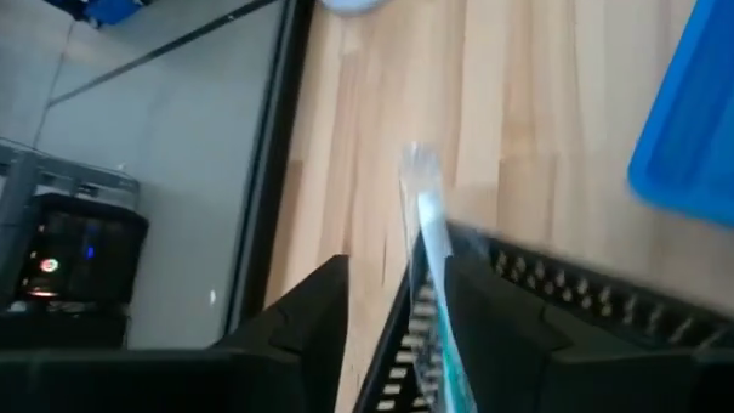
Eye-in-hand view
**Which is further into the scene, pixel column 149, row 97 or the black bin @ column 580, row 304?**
Ranking pixel column 149, row 97 and the black bin @ column 580, row 304 by depth, the farther comes out as pixel column 149, row 97.

